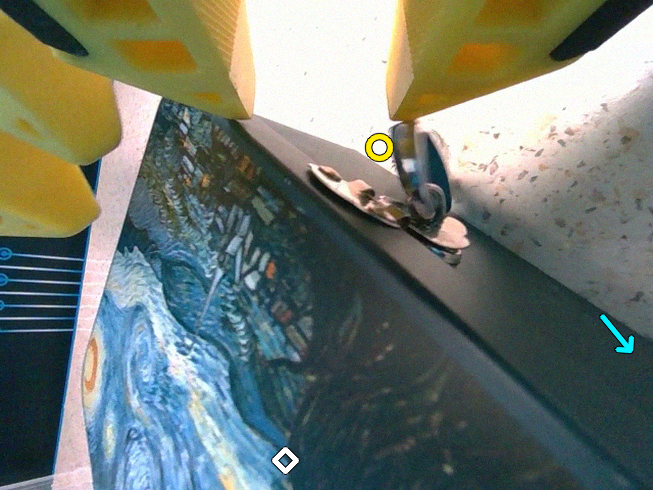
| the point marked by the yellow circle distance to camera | 15 centimeters |
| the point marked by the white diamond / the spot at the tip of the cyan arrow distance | 7 centimeters |
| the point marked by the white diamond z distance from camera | 6 centimeters |
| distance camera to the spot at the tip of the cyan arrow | 7 centimeters |
